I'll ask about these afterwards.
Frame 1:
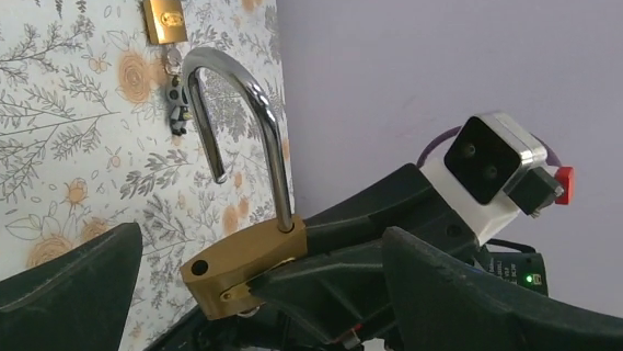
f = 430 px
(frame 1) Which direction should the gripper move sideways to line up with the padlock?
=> left
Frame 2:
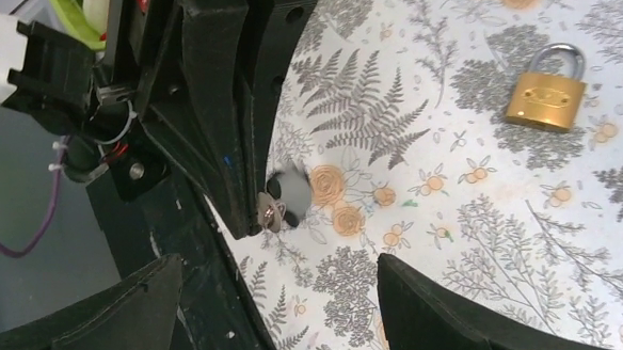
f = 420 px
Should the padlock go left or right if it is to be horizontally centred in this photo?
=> left
